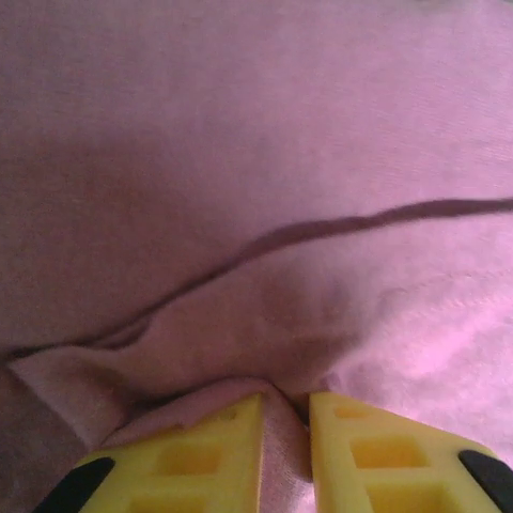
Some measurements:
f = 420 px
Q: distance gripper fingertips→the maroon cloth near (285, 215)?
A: 4.4 centimetres away.
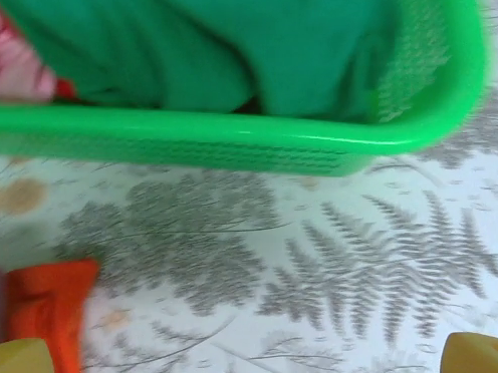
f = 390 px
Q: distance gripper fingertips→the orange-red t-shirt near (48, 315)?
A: 16.6 centimetres away.
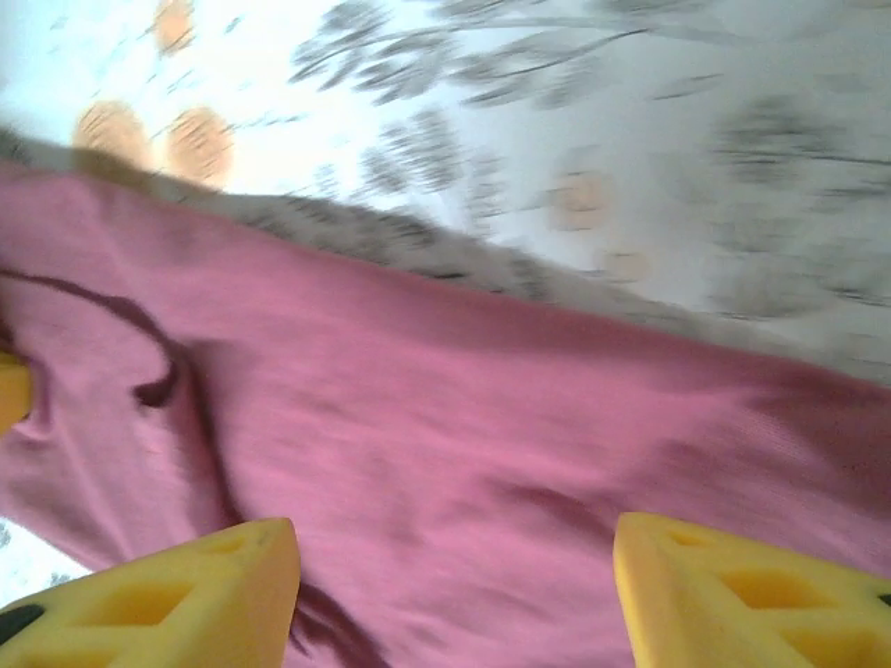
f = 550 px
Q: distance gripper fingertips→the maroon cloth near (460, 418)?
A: 5.5 centimetres away.
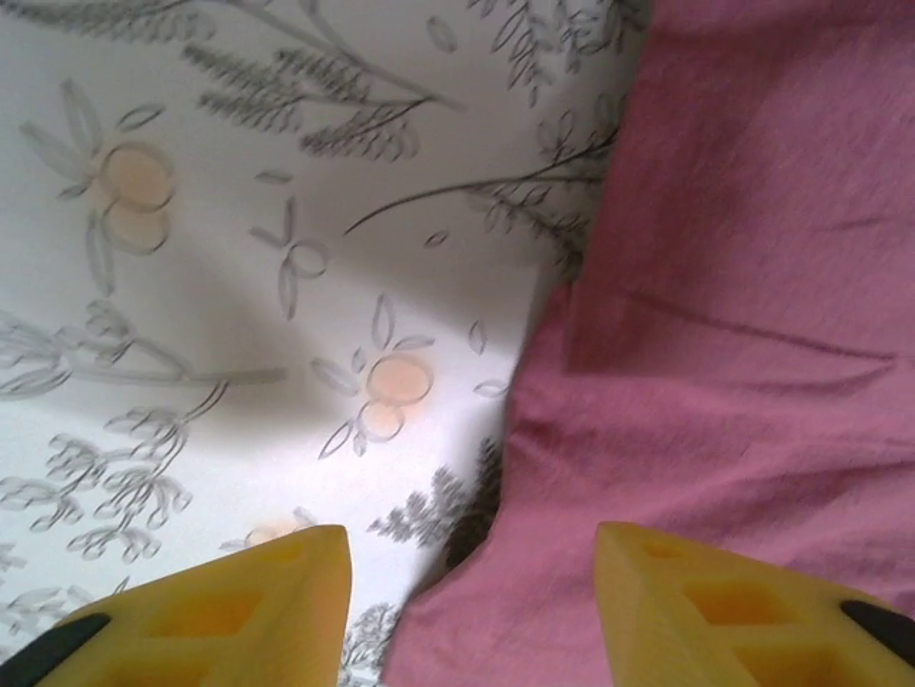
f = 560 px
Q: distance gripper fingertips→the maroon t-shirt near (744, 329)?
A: 5.9 centimetres away.
